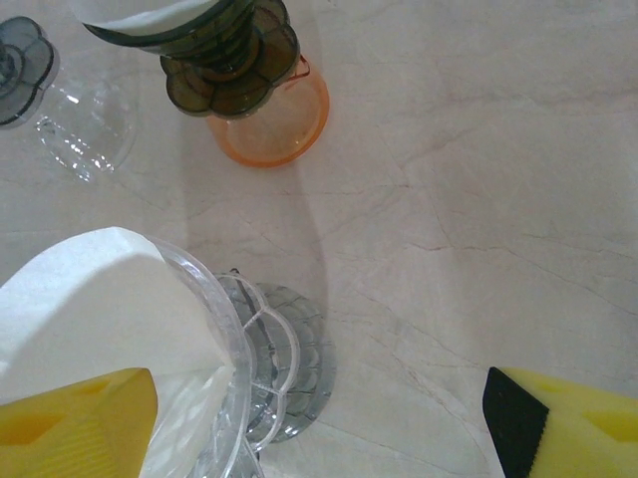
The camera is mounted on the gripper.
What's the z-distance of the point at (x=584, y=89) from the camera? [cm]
Approximately 29 cm.
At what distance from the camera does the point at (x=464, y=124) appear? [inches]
12 in or so.
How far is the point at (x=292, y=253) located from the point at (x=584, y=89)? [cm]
Just about 25 cm.
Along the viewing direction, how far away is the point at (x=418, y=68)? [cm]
Depth: 33 cm.
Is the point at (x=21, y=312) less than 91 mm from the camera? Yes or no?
no
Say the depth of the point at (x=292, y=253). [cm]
Maybe 31 cm.
